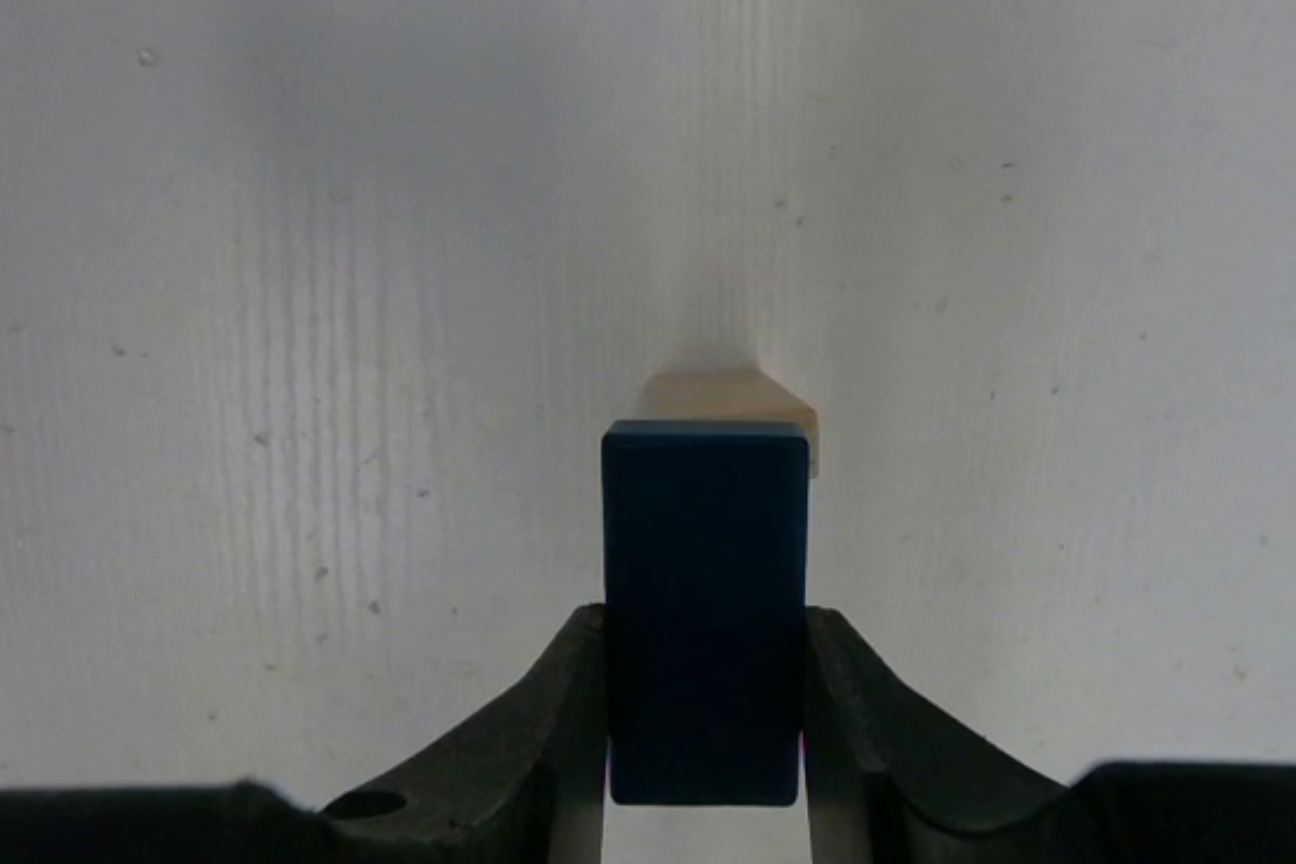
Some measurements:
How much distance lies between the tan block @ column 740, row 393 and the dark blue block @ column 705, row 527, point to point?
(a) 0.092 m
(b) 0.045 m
a

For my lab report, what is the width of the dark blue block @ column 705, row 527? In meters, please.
0.029 m

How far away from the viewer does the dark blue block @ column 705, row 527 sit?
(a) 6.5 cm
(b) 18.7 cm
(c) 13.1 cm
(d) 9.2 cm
c

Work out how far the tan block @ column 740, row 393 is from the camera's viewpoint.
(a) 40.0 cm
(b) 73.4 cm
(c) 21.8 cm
c

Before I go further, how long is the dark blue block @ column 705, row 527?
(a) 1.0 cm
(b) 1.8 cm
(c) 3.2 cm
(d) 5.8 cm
d

